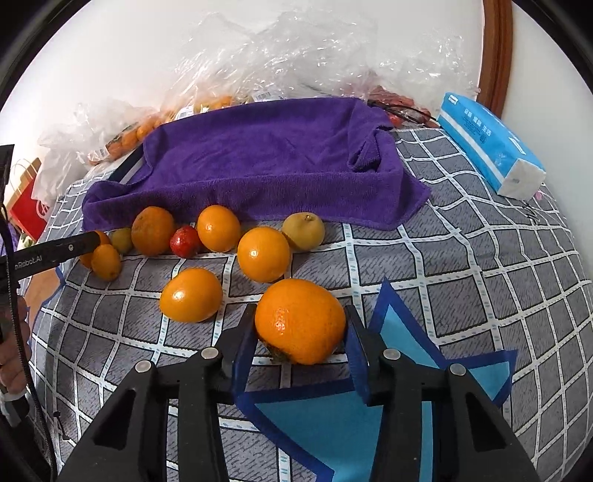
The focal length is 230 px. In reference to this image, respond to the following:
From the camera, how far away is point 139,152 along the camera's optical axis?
0.26m

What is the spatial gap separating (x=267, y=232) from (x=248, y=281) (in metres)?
0.04

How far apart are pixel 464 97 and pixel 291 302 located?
0.34m

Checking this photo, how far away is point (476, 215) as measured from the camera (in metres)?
0.15

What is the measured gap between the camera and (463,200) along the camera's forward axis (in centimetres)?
16.5

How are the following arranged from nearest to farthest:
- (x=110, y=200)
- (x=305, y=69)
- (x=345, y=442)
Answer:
(x=345, y=442), (x=110, y=200), (x=305, y=69)

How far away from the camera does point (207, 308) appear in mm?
120

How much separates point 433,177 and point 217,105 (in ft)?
1.17

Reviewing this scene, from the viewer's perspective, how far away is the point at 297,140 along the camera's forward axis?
24.4 centimetres

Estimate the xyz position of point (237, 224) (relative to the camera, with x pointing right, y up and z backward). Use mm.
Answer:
(-44, 19, -156)

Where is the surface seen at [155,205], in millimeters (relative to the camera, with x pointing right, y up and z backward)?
(-127, 41, -168)

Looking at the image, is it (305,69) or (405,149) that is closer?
(405,149)

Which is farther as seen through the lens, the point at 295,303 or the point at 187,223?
the point at 187,223

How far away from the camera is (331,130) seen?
0.26 m

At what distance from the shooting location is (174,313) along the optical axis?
0.382ft

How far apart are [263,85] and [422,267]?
342 mm

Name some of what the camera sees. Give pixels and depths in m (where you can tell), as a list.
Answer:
- red paper bag [28, 208]
- purple towel [267, 163]: 0.220 m
- red fruit [184, 241]: 0.151 m
- blue tissue pack [489, 145]
- yellow-green fruit [304, 232]: 0.141 m
- large orange [300, 321]: 0.089 m

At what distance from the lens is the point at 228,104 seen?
1.073ft
